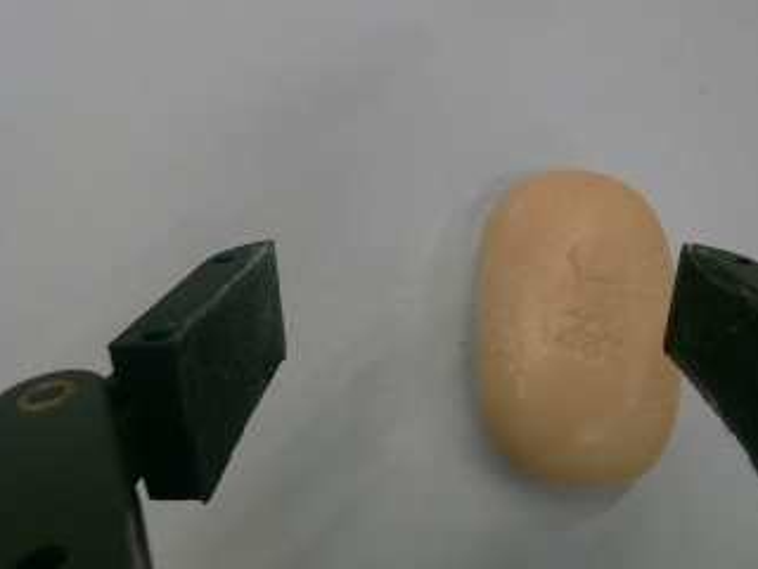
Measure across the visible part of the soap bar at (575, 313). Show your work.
Physical size ≈ 9.0 cm
Endpoints: (575, 171), (575, 487)
Size in pixels = 487 - 171 = 316 px
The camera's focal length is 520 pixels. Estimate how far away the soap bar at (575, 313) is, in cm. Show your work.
Distance = focal length · physical size / size in pixels = 520 · 9.0 / 316 = 14.8 cm
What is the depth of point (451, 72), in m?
0.191
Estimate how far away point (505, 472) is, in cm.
14.9
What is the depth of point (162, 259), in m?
0.165
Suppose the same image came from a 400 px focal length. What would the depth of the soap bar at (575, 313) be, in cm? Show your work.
Distance = focal length · physical size / size in pixels = 400 · 9.0 / 316 = 11.4 cm
